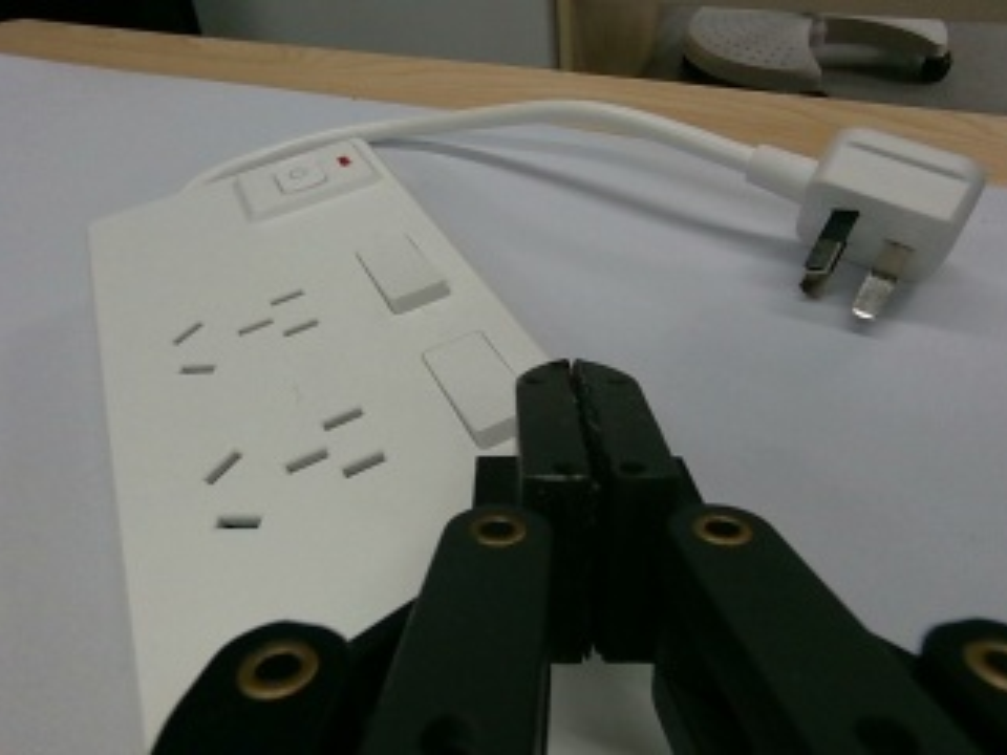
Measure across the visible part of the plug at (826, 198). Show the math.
Physical size ≈ 5.3 cm
Edge pixels: (750, 165), (948, 253)
Apparent size = √((948 - 750)² + (253 - 165)²) = 217 px
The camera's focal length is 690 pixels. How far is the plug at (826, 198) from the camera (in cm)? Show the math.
Distance = focal length × physical size / apparent size = 690 × 5.3 / 217 = 16.9 cm
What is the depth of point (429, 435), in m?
0.126
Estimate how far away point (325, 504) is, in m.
0.118
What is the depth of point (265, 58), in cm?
40.3
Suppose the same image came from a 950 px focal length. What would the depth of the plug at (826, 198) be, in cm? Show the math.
Distance = focal length × physical size / apparent size = 950 × 5.3 / 217 = 23.2 cm
